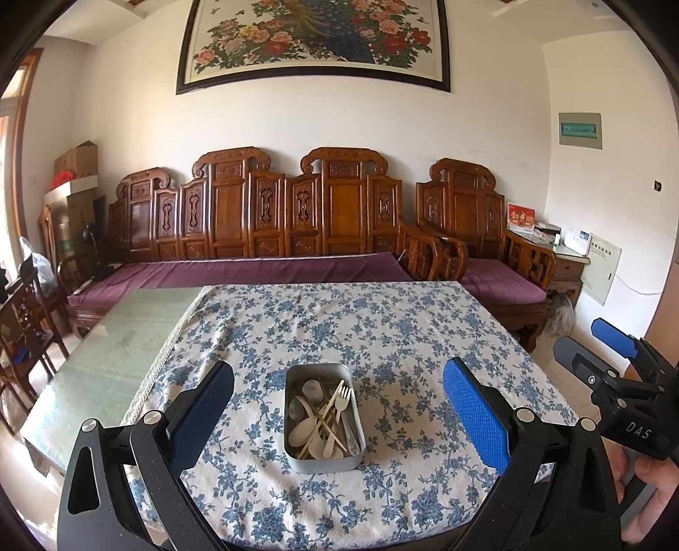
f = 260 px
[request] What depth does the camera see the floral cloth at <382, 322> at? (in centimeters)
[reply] 72.7
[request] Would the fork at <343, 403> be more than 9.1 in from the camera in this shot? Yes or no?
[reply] Yes
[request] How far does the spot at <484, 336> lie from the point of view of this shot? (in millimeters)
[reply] 662
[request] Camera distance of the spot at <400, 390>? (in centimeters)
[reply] 50.2
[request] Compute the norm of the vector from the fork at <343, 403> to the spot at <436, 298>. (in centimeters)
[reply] 55.1
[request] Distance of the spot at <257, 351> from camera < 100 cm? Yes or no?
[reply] Yes
